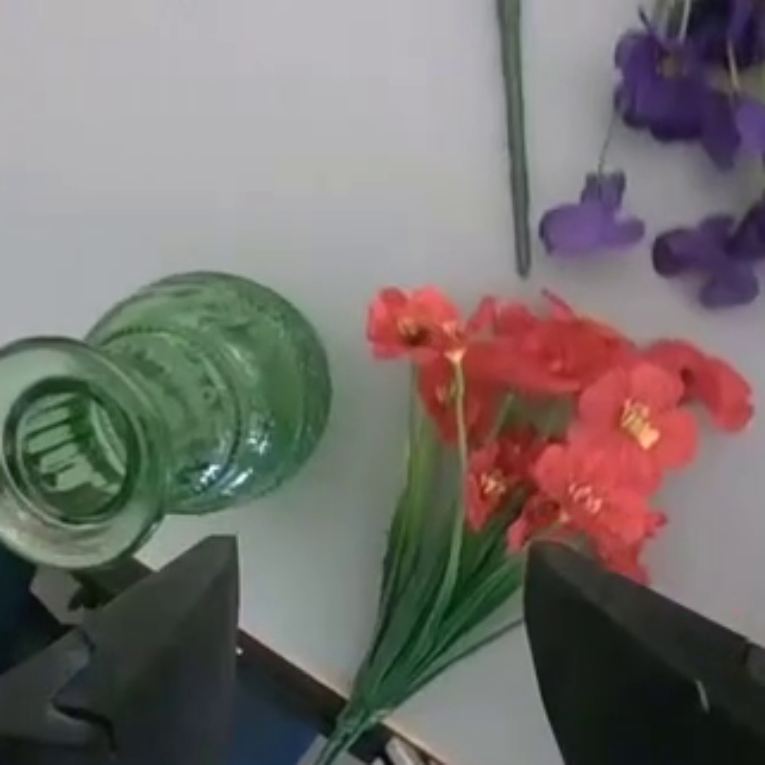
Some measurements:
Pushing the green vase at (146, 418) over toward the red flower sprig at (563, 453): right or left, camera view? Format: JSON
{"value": "right"}
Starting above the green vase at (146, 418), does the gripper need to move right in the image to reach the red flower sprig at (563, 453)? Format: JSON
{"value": "yes"}
